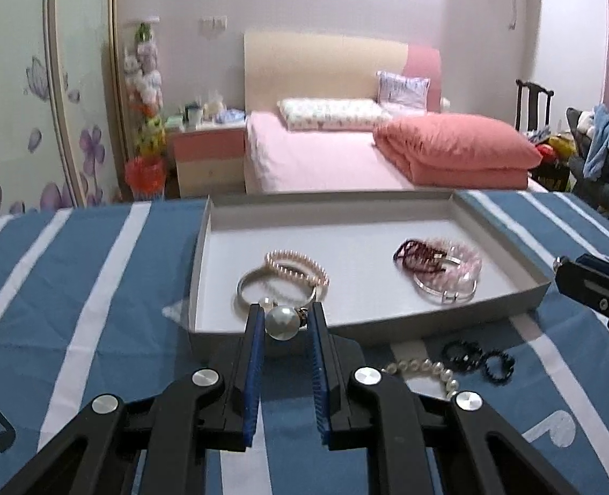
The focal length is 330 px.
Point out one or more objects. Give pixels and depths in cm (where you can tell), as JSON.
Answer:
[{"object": "pink pearl bracelet", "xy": [298, 264]}, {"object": "pink bed", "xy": [340, 150], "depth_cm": 156.3}, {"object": "nightstand", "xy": [207, 150], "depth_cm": 188.4}, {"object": "grey tray", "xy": [491, 308], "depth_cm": 24.7}, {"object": "black bead bracelet", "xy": [481, 356]}, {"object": "silver bangle", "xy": [250, 278]}]

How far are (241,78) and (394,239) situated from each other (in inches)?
80.40

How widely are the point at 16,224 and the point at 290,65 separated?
2.006 meters

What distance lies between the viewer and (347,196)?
39.9 cm

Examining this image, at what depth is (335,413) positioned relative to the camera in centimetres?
6.9

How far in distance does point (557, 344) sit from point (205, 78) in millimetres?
2276

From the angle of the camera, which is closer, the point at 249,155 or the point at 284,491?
the point at 284,491

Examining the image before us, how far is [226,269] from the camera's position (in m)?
0.313

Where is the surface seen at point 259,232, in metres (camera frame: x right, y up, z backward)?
(-0.050, 0.017, -0.370)

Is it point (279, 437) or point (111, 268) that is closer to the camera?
point (279, 437)

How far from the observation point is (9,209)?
0.801 metres

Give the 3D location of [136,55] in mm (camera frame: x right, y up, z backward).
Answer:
(-1005, 1156, -1565)

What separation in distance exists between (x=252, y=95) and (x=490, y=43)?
6.999 ft

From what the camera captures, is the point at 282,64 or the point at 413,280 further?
the point at 282,64

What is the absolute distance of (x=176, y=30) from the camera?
1.703 metres

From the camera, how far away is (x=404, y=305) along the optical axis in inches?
11.16

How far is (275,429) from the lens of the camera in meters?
0.185

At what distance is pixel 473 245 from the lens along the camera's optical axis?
370 millimetres
